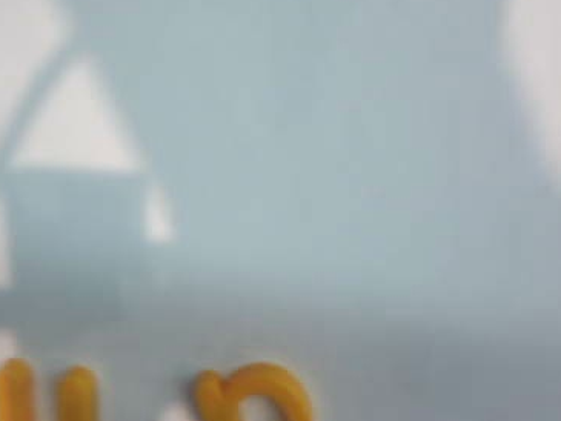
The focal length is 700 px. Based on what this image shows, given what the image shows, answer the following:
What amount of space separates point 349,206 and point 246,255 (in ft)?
0.074

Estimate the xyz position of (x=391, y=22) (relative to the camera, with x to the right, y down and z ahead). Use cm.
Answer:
(1.9, -3.2, 12.3)

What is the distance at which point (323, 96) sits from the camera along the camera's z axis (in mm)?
127

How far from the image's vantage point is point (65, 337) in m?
0.147

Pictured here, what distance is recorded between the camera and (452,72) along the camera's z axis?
125mm

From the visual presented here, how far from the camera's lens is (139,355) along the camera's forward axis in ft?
0.481

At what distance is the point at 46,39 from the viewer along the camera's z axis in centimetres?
12.8

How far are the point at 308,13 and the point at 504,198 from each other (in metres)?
0.049

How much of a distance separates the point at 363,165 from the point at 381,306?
2.9 centimetres

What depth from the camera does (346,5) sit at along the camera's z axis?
0.402ft

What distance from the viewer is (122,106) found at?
13.1 cm

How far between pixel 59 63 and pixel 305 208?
0.177 ft

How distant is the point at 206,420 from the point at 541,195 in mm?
80

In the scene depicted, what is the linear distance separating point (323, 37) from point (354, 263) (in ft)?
0.141

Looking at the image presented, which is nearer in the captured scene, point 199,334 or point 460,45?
point 460,45

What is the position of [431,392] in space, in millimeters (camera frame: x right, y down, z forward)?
(30, 37, 143)

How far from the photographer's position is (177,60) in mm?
128

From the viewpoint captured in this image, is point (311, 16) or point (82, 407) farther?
point (82, 407)

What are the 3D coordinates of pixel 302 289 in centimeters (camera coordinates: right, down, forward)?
(0.4, 1.6, 13.9)

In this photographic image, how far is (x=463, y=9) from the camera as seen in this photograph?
0.121 meters
